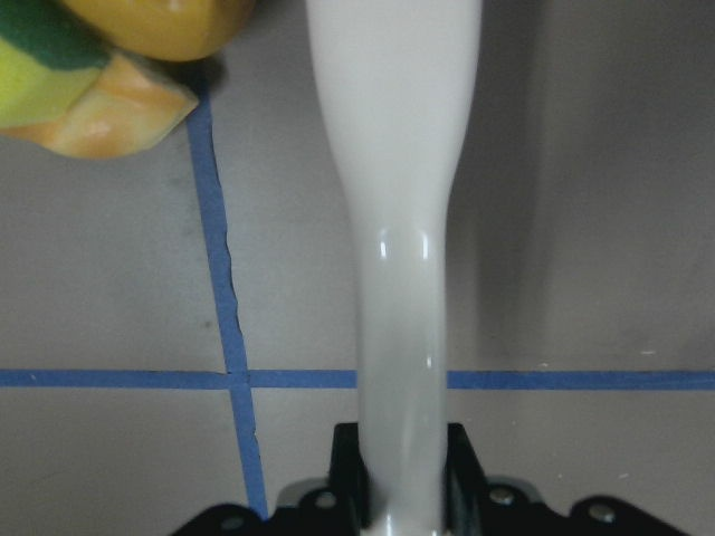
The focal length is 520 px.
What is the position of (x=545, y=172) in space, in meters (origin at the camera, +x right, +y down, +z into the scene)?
(0.069, -0.036, 0.190)

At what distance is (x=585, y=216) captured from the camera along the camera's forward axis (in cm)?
19.6

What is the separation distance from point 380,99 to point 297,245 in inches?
3.97

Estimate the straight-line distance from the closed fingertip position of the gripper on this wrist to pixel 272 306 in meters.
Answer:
0.088

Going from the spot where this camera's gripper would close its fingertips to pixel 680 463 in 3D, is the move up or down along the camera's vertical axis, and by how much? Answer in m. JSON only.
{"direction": "down", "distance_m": 0.034}

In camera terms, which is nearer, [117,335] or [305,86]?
[305,86]

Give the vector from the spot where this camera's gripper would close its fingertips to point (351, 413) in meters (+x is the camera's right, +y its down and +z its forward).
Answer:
(-0.016, 0.009, 0.081)

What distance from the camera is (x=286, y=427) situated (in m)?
0.247

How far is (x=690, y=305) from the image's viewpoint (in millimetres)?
209

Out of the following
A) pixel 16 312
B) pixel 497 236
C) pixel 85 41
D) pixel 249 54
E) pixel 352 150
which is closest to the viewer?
pixel 352 150

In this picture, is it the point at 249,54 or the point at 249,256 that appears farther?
the point at 249,256

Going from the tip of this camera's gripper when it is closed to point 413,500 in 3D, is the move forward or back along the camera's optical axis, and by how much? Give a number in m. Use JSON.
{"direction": "back", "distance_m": 0.034}

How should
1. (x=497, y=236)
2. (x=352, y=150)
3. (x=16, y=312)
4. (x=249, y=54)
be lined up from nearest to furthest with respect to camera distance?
(x=352, y=150)
(x=249, y=54)
(x=497, y=236)
(x=16, y=312)

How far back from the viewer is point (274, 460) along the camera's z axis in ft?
0.840

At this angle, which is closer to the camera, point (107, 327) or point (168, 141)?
point (168, 141)

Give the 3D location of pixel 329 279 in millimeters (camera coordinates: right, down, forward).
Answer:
(-12, 4, 213)

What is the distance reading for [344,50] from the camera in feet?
0.376

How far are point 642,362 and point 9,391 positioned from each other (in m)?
0.292

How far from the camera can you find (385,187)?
0.393ft

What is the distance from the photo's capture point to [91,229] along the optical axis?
21.1cm

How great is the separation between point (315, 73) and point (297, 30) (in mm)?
64

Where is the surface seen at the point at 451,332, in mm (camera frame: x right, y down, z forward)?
(39, 26, 220)

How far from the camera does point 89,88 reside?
0.159 meters

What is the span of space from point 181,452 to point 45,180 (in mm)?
142

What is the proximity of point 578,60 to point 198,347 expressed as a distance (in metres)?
0.188

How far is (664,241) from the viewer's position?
0.198 meters

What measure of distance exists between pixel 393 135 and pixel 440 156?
12mm
